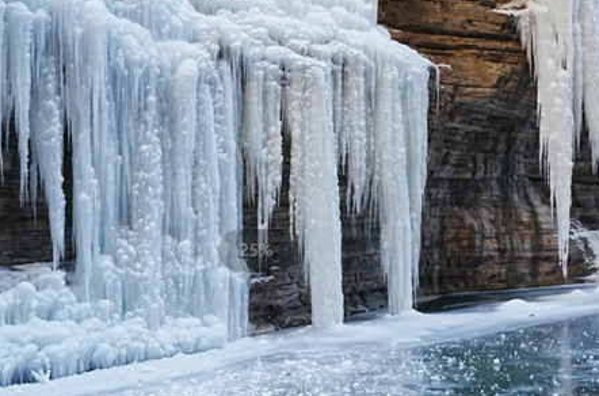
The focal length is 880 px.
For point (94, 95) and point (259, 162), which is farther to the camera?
point (259, 162)

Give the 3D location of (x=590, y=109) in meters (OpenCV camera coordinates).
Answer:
(5.84, -1.78, 18.11)

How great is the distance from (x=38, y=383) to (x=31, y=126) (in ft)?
8.56

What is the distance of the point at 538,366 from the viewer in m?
9.43

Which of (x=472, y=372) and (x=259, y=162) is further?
(x=259, y=162)

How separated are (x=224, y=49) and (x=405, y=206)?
4.13m

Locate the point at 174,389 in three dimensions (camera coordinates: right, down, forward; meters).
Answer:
(-1.16, 1.77, 8.04)

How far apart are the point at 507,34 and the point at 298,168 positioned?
6801 millimetres

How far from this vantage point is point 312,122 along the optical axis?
39.5 ft

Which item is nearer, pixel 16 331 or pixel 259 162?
pixel 16 331

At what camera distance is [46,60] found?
8.94m

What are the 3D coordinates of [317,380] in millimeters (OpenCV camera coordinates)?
(178, 1785, 8578)

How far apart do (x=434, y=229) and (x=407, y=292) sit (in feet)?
12.6

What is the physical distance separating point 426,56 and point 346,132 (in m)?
4.10

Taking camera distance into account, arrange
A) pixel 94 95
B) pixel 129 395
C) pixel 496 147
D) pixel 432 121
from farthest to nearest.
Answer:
1. pixel 496 147
2. pixel 432 121
3. pixel 94 95
4. pixel 129 395

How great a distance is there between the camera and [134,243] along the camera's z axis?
9801 millimetres

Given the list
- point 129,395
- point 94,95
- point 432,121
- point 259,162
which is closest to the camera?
point 129,395

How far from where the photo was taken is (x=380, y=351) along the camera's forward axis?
10.4 m

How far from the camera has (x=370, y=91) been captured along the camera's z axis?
13113mm

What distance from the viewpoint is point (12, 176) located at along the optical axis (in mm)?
9276

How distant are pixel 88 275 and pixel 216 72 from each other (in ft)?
10.0

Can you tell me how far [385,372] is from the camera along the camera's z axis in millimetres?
9057

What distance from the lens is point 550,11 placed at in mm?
17167
